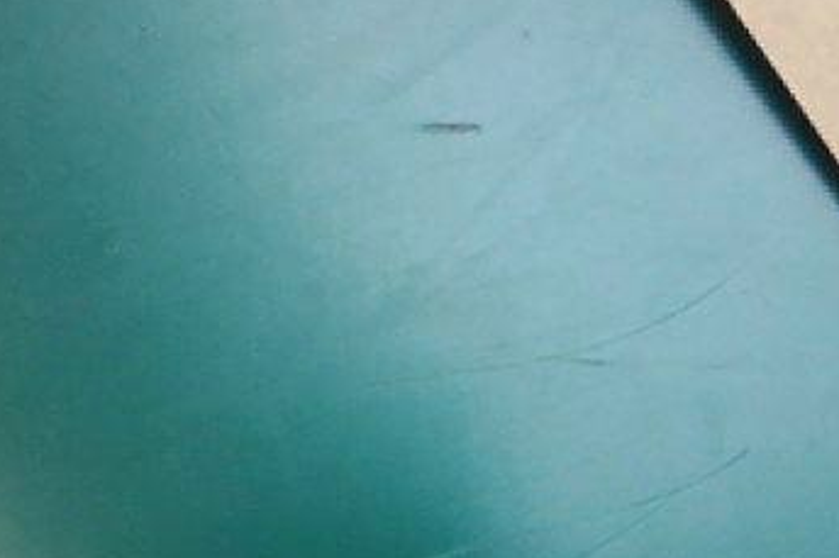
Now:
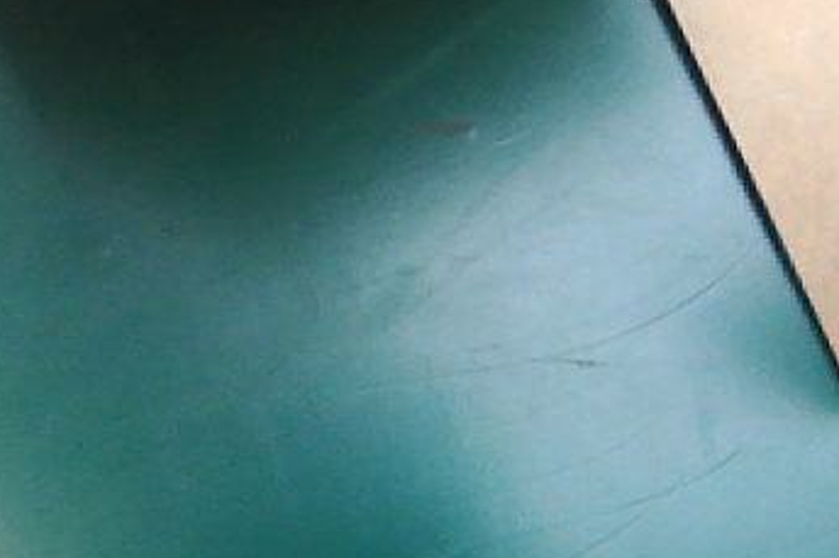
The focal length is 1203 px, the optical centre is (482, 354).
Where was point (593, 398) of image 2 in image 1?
[600, 398]
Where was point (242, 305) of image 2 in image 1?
[248, 302]
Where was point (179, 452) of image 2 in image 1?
[184, 449]
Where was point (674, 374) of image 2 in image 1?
[681, 374]
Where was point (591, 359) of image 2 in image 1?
[598, 358]
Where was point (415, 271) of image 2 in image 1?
[422, 269]
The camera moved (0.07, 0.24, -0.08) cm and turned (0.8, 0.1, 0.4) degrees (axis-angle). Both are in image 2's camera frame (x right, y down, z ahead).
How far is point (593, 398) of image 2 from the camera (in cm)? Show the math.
In image 1: (600, 398)
Lens distortion: small
Corrected for the turn = (600, 398) rotated by (-0.8, -0.1, -0.4) degrees = (598, 414)
Parallax in y = 414 - 398 = 16 px
Pixels from centre = 414 - 354 = 60 px
Depth = (focal length · move down - pixels from centre · move ahead) / parallax = (1203 · 0.24 - 60 · (-0.08)) / 16 = (288.72 - (-4.8)) / 16 = 293.52 / 16 = 18.3 cm
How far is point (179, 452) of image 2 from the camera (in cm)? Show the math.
In image 1: (184, 449)
Lens distortion: small
Corrected for the turn = (184, 449) rotated by (-0.8, -0.1, -0.4) degrees = (182, 468)
Parallax in y = 468 - 452 = 16 px
Pixels from centre = 468 - 354 = 114 px
Depth = (focal length · move down - pixels from centre · move ahead) / parallax = (1203 · 0.24 - 114 · (-0.08)) / 16 = (288.72 - (-9.12)) / 16 = 297.84 / 16 = 18.6 cm
